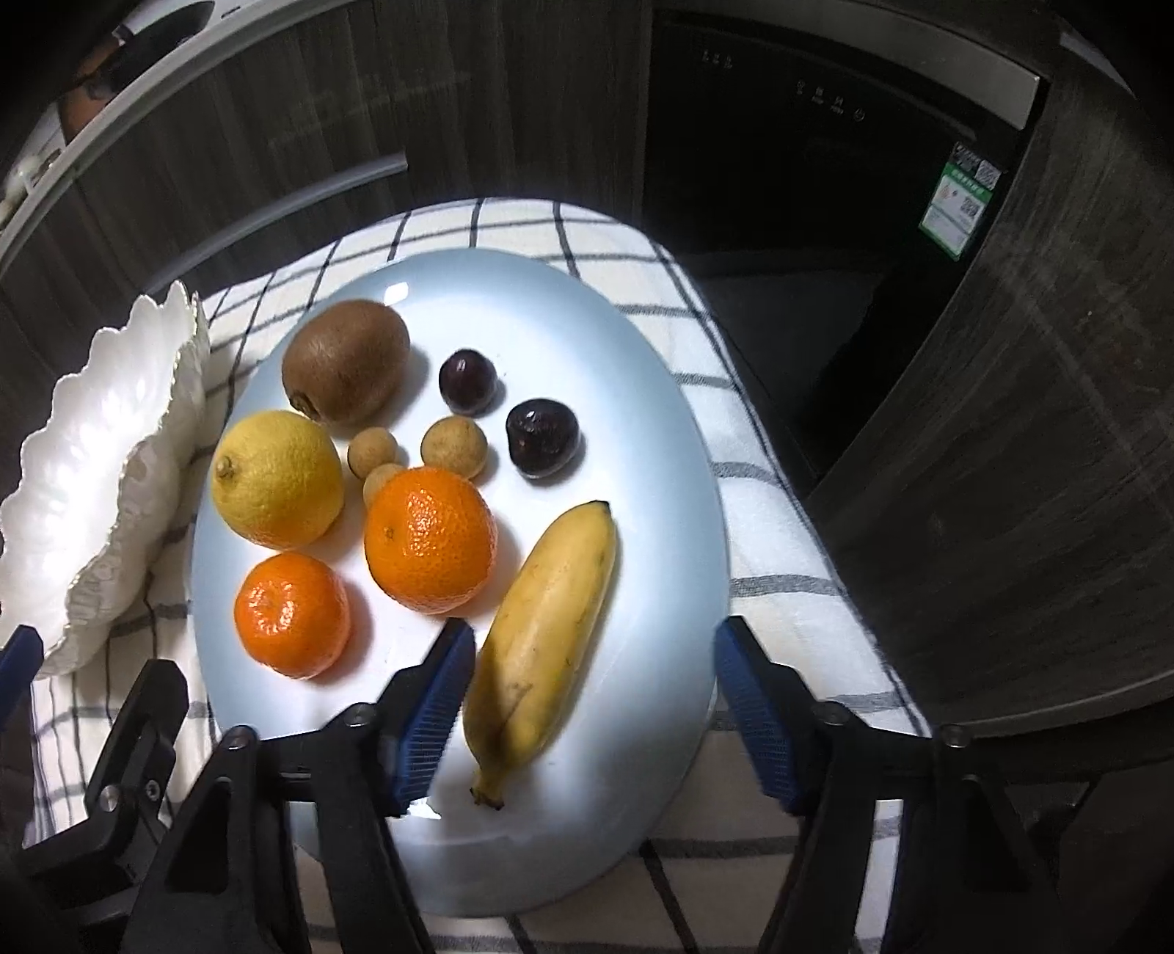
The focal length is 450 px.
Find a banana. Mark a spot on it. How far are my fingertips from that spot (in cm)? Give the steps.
Where the fingertips would meet: pixel (598, 629), depth ~ 12.9 cm
Banana: pixel (540, 634), depth ~ 13.0 cm
Ahead = object depth - fingertip depth = 13.0 - 12.9 = 0.1 cm
Right of the fingertips ~ -1.7 cm
Down from the fingertips ~ 0.2 cm
Distance = sqrt(ahead**2 + right**2 + down**2) = sqrt(0.1**2 + (-1.7)**2 + 0.2**2) = 1.7 cm
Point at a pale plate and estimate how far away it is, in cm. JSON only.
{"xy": [596, 789], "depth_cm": 12.3}
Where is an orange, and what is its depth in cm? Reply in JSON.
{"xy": [430, 538], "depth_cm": 13.0}
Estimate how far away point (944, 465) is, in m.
0.301
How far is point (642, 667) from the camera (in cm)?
14.1
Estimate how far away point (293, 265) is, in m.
0.285
